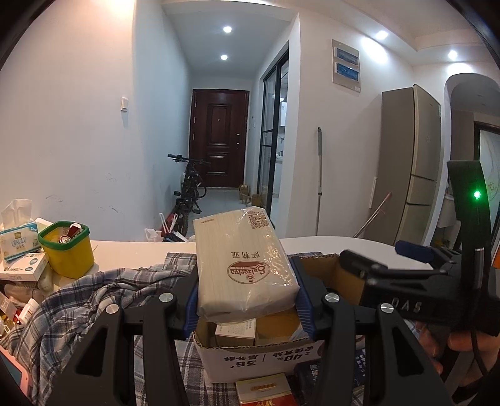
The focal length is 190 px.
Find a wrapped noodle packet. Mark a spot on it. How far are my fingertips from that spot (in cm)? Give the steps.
Where the fingertips would meet: at (249, 260), depth ≈ 13.1 cm
Wrapped noodle packet: at (245, 265), depth ≈ 9.8 cm
Ahead = object depth - fingertip depth = 9.8 - 13.1 = -3.3 cm
Right of the fingertips ≈ -0.2 cm
Down from the fingertips ≈ -0.6 cm
Total distance = √(ahead² + right² + down²) = √((-3.3)² + (-0.2)² + (-0.6)²) = 3.4 cm
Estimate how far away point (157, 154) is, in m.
1.774
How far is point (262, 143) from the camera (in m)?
2.918
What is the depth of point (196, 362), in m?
0.177
